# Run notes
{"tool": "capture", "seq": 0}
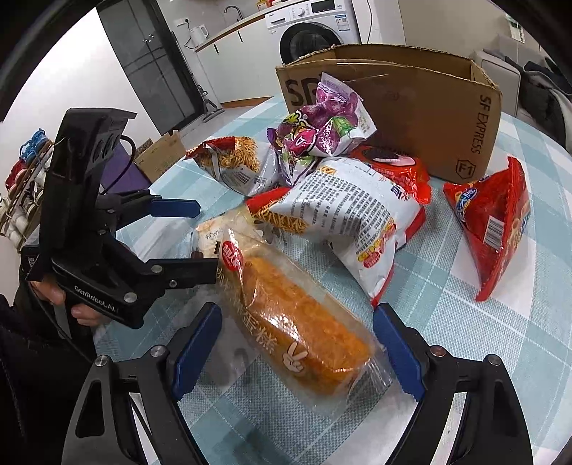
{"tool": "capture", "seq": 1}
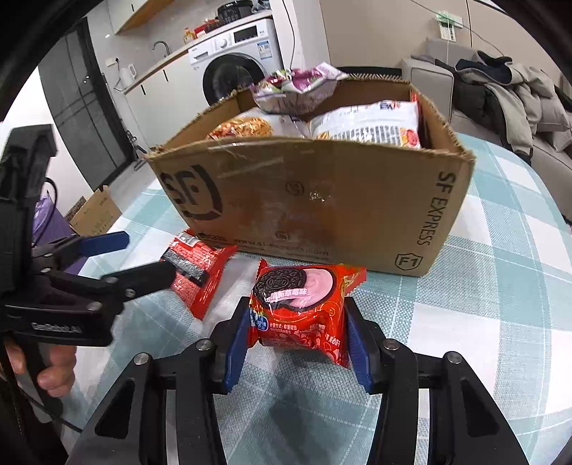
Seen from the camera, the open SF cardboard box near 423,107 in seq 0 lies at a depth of 143 mm.
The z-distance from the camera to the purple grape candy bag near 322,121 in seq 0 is 177 mm.
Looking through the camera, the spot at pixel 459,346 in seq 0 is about 96 mm away.
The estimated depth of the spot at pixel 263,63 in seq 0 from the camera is 1712 mm.
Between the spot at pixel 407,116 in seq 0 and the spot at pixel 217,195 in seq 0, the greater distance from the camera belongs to the spot at pixel 217,195 in seq 0.
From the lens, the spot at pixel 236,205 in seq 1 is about 144 mm away.
